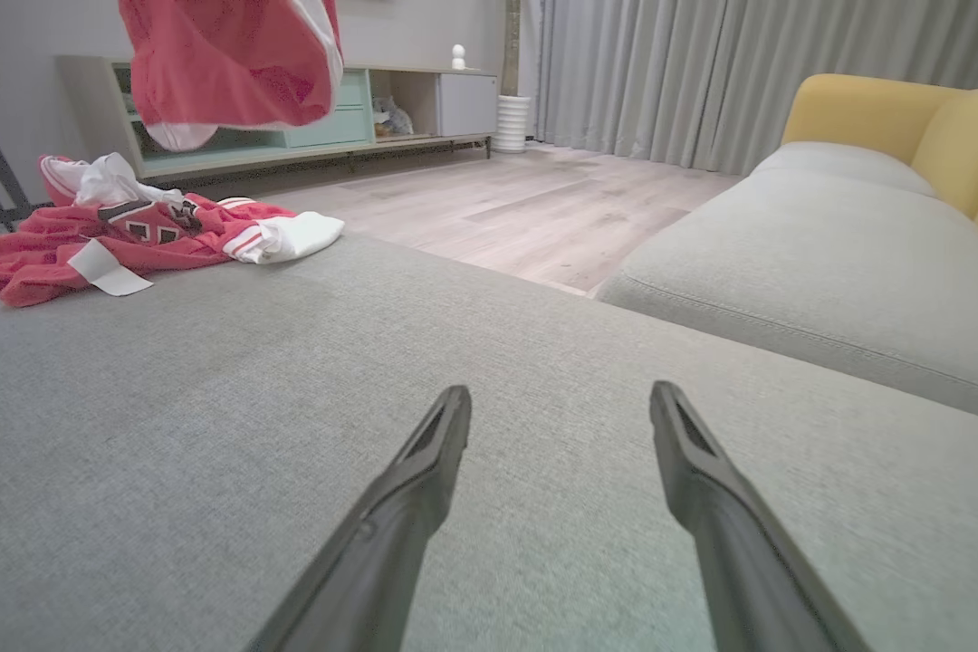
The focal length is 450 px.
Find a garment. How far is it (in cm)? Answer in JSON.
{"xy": [237, 64], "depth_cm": 28.0}
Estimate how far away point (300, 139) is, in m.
1.850
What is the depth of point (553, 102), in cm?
366.8
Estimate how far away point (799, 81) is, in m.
2.850
